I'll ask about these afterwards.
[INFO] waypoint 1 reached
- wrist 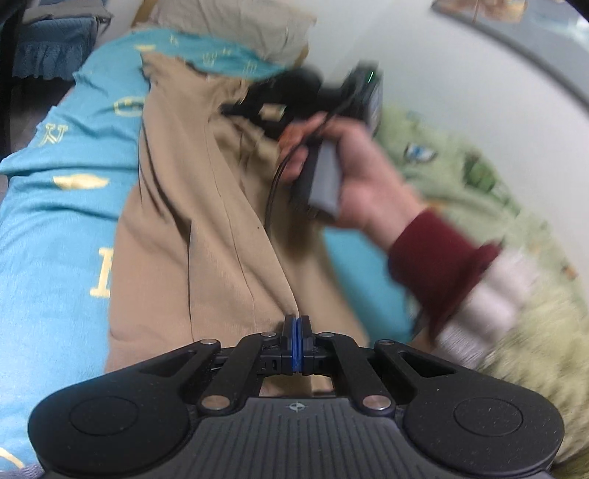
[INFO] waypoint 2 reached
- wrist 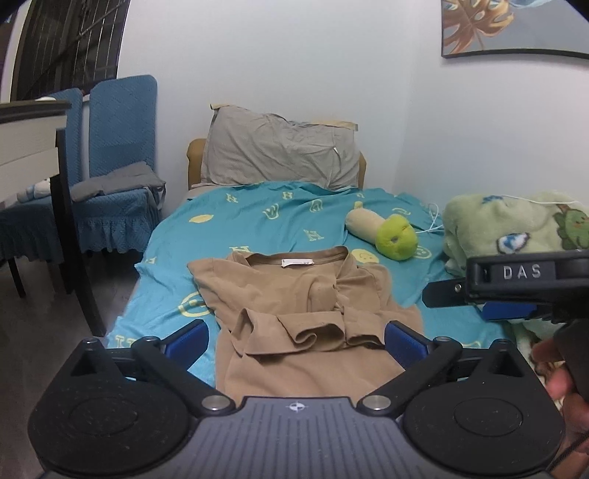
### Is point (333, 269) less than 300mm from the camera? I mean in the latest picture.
No

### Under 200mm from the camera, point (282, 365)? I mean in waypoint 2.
No

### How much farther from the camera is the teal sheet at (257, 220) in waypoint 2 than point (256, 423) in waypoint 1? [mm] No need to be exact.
638mm

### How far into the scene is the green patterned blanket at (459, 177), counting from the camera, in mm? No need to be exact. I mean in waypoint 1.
499mm

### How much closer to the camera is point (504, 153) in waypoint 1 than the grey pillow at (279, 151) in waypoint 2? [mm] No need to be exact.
349mm

